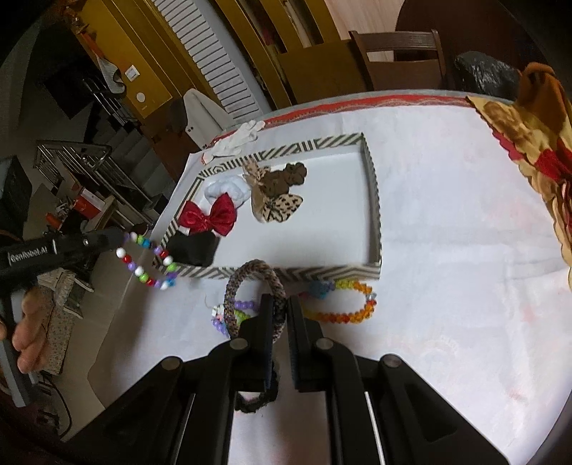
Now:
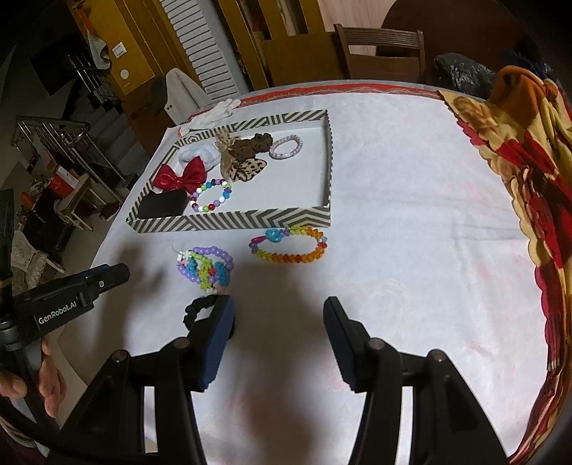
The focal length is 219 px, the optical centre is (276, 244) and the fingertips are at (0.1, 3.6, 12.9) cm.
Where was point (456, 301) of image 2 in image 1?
[502, 350]
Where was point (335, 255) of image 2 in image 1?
[385, 311]
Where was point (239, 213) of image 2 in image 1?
[279, 269]
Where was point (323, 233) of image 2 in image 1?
[372, 289]
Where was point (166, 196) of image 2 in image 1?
[194, 237]
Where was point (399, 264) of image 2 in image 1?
[449, 316]
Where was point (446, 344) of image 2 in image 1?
[490, 394]
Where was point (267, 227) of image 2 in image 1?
[310, 281]
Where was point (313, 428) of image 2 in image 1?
out of view
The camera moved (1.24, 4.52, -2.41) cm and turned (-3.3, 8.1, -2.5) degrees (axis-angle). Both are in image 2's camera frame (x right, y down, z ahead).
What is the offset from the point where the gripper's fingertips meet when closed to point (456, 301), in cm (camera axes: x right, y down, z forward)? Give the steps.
In image 1: (502, 350)
Lens distortion: too large to triangulate
Estimated depth ~ 15.8 cm
Right of the camera ~ 18.0 cm
Down from the camera ~ 5.7 cm
From the fingertips = (right, down, depth) - fingertips = (18.0, 5.7, 15.8) - (0.1, 3.6, 12.9) = (17.9, 2.1, 2.9) cm
Between the fingers? no
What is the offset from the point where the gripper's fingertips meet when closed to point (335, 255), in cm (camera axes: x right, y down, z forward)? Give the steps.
In image 1: (385, 311)
Lens distortion: too large to triangulate
Estimated depth ~ 22.2 cm
Right of the camera ~ 6.2 cm
Down from the camera ~ 1.1 cm
From the fingertips = (right, down, depth) - fingertips = (6.2, 1.1, 22.2) - (0.1, 3.6, 12.9) = (6.1, -2.5, 9.3) cm
Between the fingers? no
